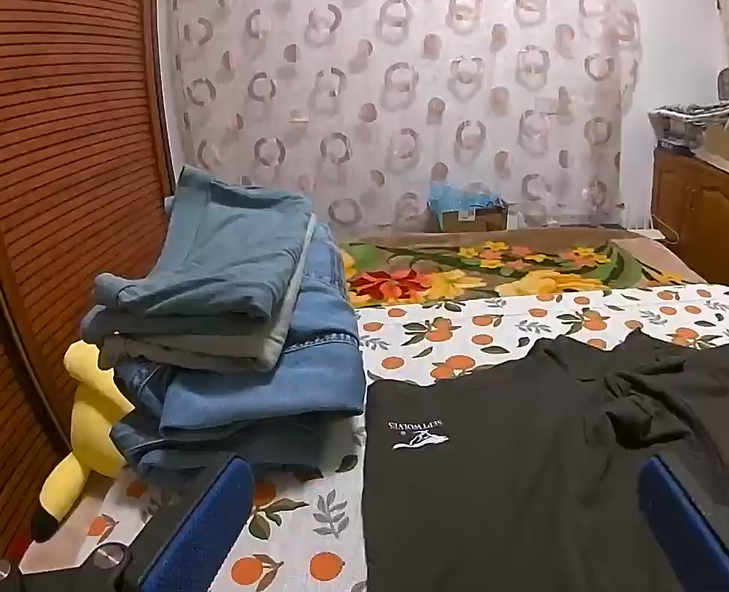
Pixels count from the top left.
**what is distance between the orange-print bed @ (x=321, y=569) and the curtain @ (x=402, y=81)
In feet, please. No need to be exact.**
Straight line: 7 ft.

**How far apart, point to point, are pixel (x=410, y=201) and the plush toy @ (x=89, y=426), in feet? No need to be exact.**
I get 6 ft.

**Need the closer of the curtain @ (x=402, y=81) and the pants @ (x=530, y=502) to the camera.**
Looks like the pants.

